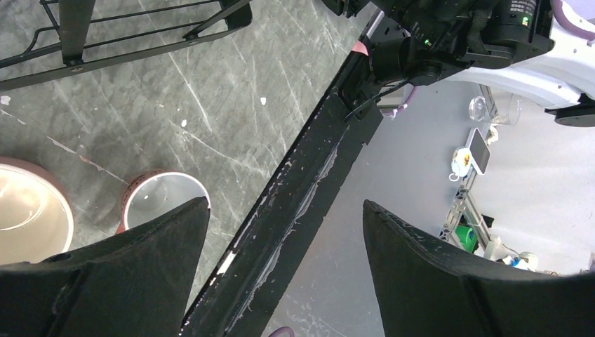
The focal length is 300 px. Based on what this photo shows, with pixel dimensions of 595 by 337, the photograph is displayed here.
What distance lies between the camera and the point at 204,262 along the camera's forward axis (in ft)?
1.200

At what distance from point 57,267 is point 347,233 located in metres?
0.488

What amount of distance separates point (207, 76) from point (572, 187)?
56.23 inches

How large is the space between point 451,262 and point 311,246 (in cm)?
41.0

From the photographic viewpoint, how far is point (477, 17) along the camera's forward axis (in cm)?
30.1

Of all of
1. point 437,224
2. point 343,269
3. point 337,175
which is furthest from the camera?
point 437,224

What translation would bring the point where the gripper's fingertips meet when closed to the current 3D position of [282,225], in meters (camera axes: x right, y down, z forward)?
(-0.014, 0.060, 0.282)

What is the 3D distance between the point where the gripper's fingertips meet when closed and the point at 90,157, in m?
0.230

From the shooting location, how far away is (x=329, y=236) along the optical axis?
1.621 ft

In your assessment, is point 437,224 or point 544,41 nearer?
point 544,41

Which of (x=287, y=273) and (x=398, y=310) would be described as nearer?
(x=398, y=310)

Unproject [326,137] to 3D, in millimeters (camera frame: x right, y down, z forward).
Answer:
(46, -51, 466)

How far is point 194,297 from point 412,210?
1.566 feet

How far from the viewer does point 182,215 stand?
0.381 feet

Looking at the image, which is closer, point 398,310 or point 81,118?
point 398,310

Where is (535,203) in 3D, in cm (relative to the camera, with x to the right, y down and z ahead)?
(106.3, 14.6, 133.5)

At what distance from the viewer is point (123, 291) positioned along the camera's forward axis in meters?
0.077

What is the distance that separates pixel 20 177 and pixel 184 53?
0.185 metres

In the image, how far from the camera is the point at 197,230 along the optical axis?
13.3cm

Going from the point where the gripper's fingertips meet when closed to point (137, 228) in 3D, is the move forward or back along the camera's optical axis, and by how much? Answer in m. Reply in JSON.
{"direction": "back", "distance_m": 0.049}

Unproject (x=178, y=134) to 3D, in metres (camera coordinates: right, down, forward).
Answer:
(-0.128, -0.039, 0.328)

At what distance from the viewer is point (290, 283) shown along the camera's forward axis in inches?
17.73

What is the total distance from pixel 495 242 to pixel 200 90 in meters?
0.952

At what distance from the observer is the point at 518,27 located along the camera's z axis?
0.303 m

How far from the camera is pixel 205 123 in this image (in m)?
0.345

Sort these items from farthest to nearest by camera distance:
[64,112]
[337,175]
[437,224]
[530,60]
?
[437,224], [337,175], [530,60], [64,112]

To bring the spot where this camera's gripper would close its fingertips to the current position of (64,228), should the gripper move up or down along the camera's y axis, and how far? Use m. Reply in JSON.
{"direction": "down", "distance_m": 0.021}
